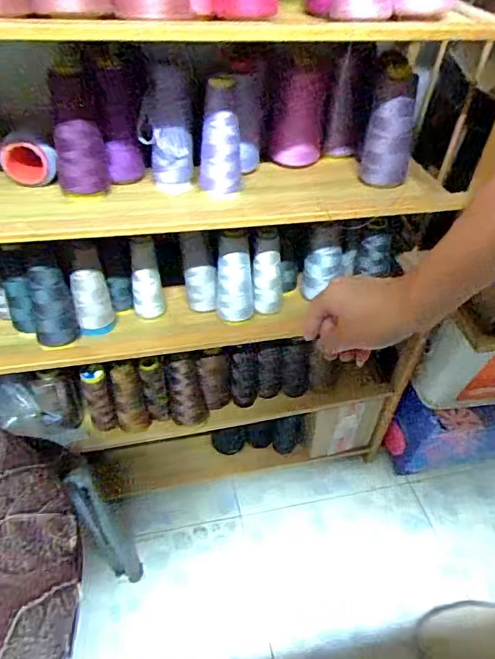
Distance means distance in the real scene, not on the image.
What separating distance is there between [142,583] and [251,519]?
180 millimetres

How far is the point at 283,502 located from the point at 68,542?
0.539 m

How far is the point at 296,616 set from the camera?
2.121ft

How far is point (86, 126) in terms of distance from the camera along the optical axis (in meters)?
0.409

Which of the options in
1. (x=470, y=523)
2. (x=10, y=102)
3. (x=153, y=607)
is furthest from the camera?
(x=470, y=523)

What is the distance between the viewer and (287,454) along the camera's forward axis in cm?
78.4

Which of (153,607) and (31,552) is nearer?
(31,552)

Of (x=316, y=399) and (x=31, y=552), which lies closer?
(x=31, y=552)

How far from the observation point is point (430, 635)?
0.633 meters

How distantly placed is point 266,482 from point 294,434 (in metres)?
0.093

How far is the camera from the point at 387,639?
2.083ft

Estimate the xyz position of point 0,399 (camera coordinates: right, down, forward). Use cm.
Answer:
(-29.0, 8.2, 56.0)

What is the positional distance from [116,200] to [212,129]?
0.112 meters

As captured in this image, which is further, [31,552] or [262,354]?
[262,354]

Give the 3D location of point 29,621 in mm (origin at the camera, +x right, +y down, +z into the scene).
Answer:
(-109, 146, 238)

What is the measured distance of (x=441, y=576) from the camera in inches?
27.58

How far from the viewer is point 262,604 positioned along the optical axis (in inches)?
25.79

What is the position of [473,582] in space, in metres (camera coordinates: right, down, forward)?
(0.331, 0.371, 0.699)

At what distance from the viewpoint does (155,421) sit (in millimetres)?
645

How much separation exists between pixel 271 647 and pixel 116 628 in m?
0.201

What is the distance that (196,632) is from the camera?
63.1 cm

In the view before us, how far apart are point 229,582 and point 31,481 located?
1.569 feet

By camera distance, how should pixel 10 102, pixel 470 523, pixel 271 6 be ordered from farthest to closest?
pixel 470 523, pixel 10 102, pixel 271 6
